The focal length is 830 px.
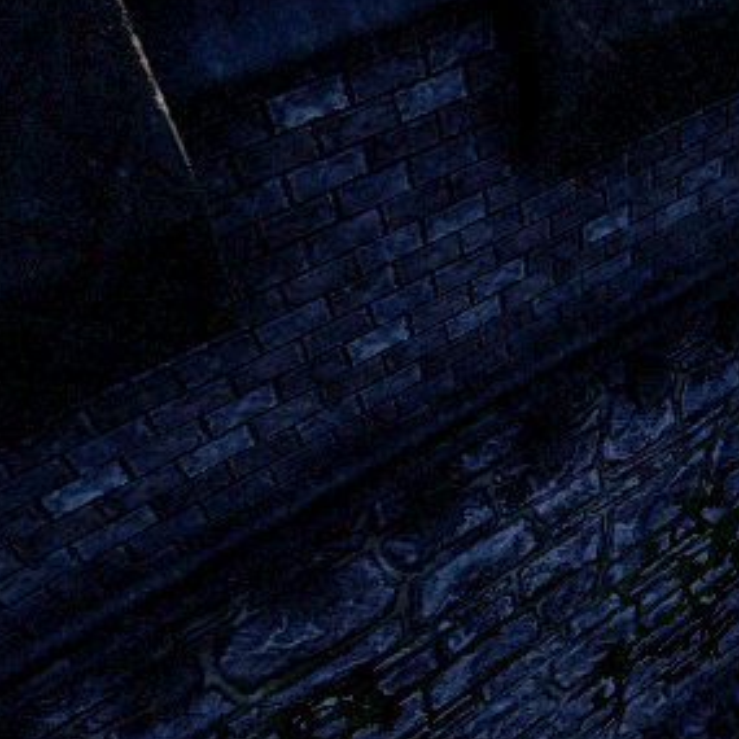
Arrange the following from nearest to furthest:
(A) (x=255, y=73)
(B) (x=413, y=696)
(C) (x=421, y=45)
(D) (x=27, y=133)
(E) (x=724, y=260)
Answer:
(D) (x=27, y=133) < (A) (x=255, y=73) < (C) (x=421, y=45) < (E) (x=724, y=260) < (B) (x=413, y=696)

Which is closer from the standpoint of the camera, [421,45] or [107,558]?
[421,45]

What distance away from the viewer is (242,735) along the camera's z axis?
19.8 feet

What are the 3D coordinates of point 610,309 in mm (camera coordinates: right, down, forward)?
(1510, -360, 5037)

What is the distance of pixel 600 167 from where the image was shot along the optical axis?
176 inches

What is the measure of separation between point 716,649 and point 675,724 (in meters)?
1.30

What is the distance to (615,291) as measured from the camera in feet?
16.3

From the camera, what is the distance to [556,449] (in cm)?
595

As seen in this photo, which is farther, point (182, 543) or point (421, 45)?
point (182, 543)

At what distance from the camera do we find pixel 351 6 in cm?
344

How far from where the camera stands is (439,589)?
637 centimetres

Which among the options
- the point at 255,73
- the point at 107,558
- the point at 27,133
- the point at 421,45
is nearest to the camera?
the point at 27,133

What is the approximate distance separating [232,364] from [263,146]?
975 mm

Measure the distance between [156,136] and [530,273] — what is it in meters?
2.32

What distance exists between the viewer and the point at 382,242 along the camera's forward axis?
160 inches

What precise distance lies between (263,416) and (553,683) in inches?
215

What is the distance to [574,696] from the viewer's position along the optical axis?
845cm

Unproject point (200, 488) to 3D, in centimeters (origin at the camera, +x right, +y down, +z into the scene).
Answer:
(-79, 61, 422)

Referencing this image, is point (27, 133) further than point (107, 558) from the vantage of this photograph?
No

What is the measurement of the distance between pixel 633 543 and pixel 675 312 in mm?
2904

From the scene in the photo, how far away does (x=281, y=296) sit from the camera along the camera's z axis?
3939 millimetres

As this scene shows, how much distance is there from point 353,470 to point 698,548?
17.4ft

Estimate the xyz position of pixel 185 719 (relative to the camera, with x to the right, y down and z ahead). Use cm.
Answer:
(-121, 239, 568)
